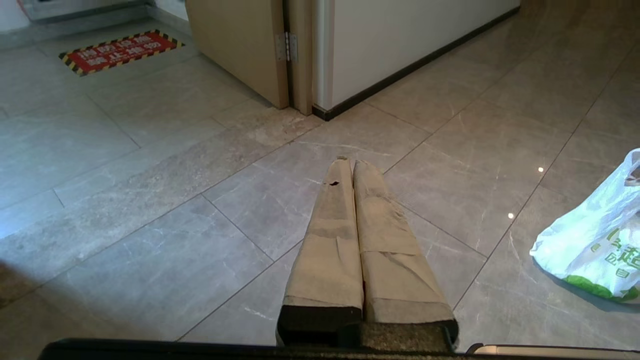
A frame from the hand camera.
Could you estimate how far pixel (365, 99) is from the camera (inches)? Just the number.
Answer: 60.0
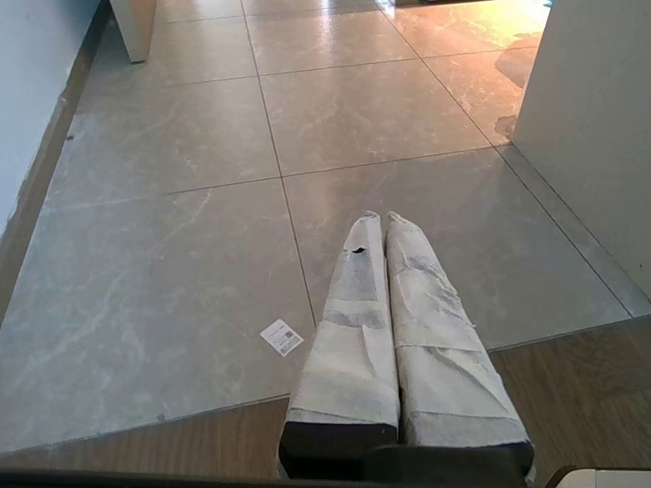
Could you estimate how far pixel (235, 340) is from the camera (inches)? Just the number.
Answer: 34.9
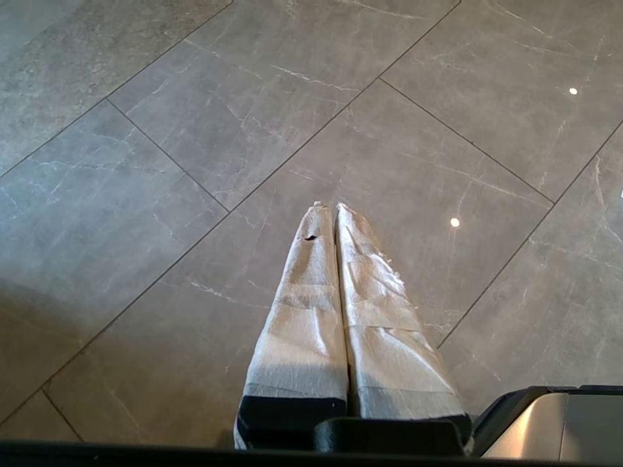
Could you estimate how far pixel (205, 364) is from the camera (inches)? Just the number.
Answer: 26.3
